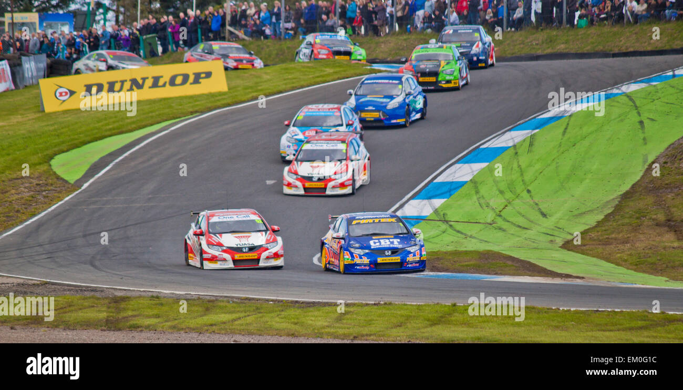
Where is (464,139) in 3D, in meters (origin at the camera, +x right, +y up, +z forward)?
(4.31, 1.97, 27.66)

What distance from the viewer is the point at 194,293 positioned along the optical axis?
13430 millimetres

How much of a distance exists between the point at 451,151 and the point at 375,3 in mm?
22182

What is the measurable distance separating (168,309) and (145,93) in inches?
965

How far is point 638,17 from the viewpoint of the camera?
37.6 m

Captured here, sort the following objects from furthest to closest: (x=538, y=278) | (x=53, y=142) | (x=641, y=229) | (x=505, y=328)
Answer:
(x=53, y=142) > (x=641, y=229) > (x=538, y=278) > (x=505, y=328)

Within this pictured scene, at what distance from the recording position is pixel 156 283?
1441 cm

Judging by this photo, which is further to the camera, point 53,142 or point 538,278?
point 53,142

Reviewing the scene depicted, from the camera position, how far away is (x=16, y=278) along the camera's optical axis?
48.4 ft

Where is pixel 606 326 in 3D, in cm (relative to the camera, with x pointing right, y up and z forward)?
(340, -168, 1009)

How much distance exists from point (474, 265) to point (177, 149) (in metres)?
14.6

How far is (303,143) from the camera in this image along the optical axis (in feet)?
78.8

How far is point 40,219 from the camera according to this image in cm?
2167

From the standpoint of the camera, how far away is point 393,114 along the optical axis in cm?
2880

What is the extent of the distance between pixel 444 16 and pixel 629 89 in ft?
52.1

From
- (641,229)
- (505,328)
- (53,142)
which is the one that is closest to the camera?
(505,328)

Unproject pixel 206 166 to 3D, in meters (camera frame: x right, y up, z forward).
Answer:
(-4.46, 0.93, 25.95)

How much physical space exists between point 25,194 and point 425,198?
12.1m

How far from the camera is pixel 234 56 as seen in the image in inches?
1655

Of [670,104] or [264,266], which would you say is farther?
[670,104]

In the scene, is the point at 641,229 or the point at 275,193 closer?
the point at 641,229

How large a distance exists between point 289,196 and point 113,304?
11098 millimetres

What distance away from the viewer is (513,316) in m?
10.9
